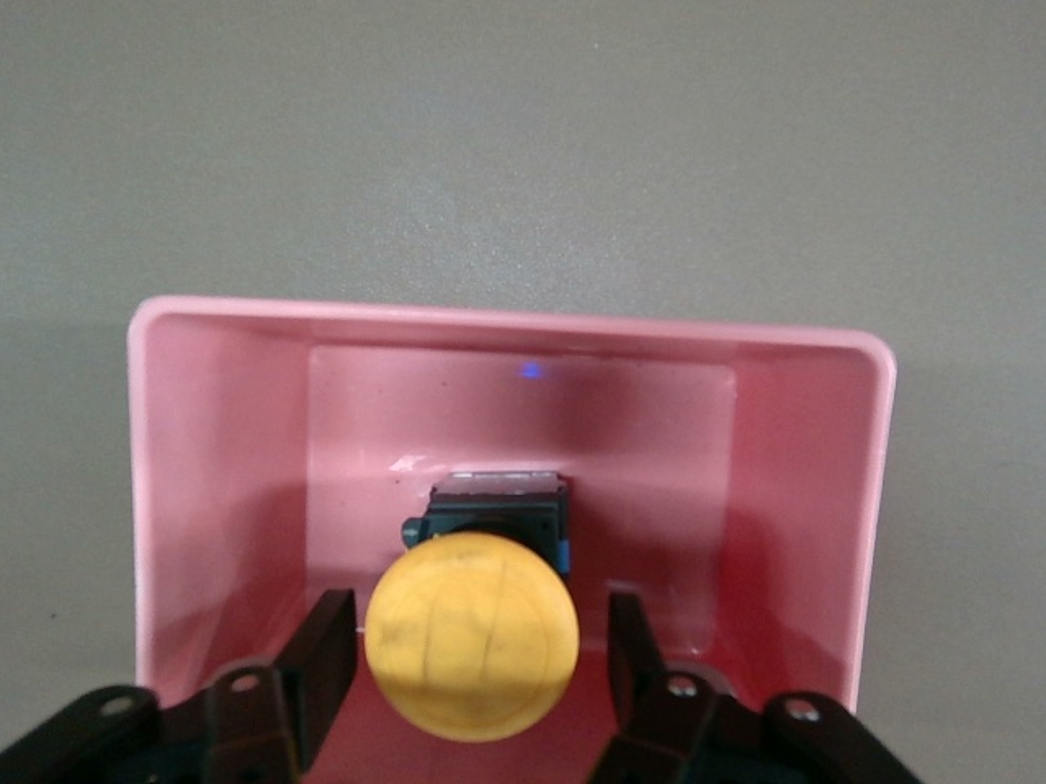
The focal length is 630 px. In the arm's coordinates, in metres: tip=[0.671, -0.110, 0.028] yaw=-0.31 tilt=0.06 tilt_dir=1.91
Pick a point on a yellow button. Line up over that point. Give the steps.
Yellow button: at (469, 636)
Where the gripper would land: (485, 624)
Error right in the picture ≈ 0.002 m
Error up in the picture ≈ 0.022 m
Picture right, in the arm's axes = (cos(yaw), sin(yaw)) = (cos(-0.31), sin(-0.31)) = (0.952, -0.305)
Picture up, in the arm's axes = (-sin(yaw), cos(yaw)) = (0.305, 0.952)
Move = error right · picture right + error up · picture up = 0.002 · (0.952, -0.305) + 0.022 · (0.305, 0.952) = (0.009, 0.020) m
Target = tip + move = (0.671, -0.110) + (0.009, 0.020) = (0.680, -0.090) m
Length of the move = √(0.009² + 0.020²) = 0.022 m
Lined up before the move (within 0.02 m)? 0.022 ≥ 0.02, so no
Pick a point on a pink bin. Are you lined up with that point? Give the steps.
Pink bin: at (716, 448)
Where the gripper would land: (485, 624)
Error right in the picture ≈ 0.067 m
Error up in the picture ≈ 0.041 m
Picture right, in the arm's axes = (cos(yaw), sin(yaw)) = (cos(-0.31), sin(-0.31)) = (0.952, -0.305)
Picture up, in the arm's axes = (-sin(yaw), cos(yaw)) = (0.305, 0.952)
Move = error right · picture right + error up · picture up = 0.067 · (0.952, -0.305) + 0.041 · (0.305, 0.952) = (0.076, 0.019) m
Target = tip + move = (0.671, -0.110) + (0.076, 0.019) = (0.747, -0.091) m
Length of the move = √(0.076² + 0.019²) = 0.078 m
Lined up (within 0.02 m)? 0.078 ≥ 0.02, so no
